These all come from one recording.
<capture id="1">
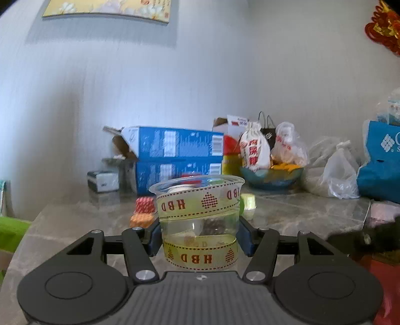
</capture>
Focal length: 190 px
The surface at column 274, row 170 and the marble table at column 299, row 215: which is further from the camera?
the surface at column 274, row 170

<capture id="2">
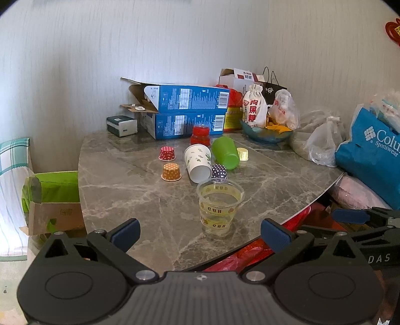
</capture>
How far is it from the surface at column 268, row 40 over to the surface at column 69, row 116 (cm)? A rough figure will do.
129 centimetres

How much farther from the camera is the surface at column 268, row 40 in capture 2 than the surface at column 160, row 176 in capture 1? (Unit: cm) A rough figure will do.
40 centimetres

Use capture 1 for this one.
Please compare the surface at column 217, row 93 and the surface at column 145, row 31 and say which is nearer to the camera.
the surface at column 145, row 31

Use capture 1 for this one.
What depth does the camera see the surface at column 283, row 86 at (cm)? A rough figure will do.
97 centimetres

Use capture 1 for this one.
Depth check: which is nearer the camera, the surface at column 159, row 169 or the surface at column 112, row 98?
the surface at column 159, row 169

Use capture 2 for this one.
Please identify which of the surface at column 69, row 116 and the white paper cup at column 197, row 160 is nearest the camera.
the white paper cup at column 197, row 160

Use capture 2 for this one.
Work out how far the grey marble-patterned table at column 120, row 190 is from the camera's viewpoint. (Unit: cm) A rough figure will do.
39 centimetres

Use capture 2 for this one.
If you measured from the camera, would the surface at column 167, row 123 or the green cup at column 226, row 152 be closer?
the green cup at column 226, row 152

